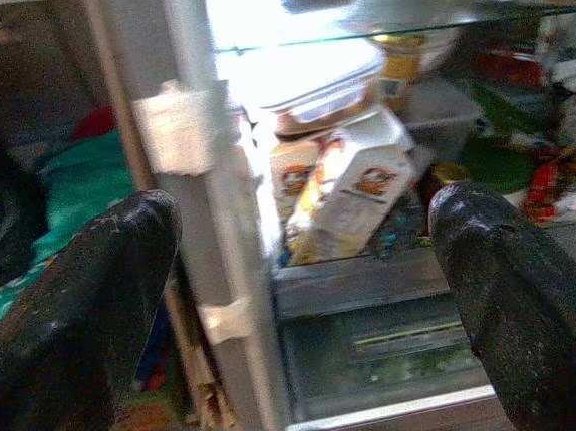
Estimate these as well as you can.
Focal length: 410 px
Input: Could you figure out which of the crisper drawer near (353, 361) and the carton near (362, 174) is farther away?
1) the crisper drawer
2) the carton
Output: 1)
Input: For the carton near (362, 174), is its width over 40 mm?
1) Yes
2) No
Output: 1)
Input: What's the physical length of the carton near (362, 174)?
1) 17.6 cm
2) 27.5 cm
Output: 1)
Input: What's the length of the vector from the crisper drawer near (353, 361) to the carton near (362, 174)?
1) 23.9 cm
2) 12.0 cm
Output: 1)
